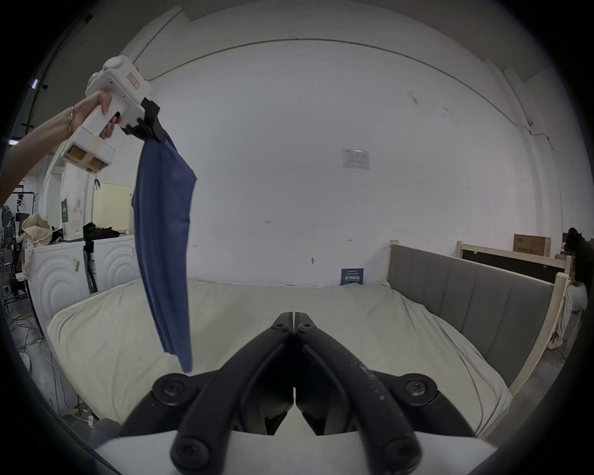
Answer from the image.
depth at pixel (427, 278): 0.7 meters
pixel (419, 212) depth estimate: 1.2 meters
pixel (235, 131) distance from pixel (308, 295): 1.4 meters
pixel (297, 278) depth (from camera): 1.3 meters
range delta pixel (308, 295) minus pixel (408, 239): -0.2 meters
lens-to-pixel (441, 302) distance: 0.6 meters
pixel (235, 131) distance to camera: 1.2 meters
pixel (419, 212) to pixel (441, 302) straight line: 0.9 meters
